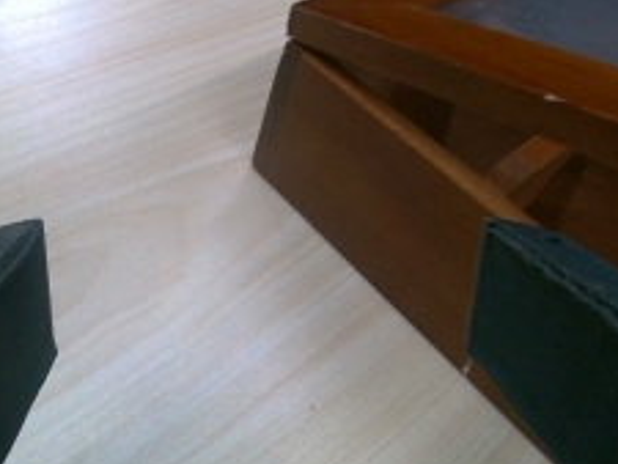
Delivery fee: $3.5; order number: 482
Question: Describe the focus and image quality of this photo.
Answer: Soft, slightly blurry, low resolution

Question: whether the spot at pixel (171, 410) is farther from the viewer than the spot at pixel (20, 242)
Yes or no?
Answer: yes

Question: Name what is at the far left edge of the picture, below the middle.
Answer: A dark gripper finger

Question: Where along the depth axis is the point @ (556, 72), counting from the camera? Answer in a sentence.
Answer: The depth of the point @ (556, 72) is 155 mm.

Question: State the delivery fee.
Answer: The delivery fee is $3.5.

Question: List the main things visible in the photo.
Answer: Brown wooden furniture, pale wood-grain surface, dark gripper fingers

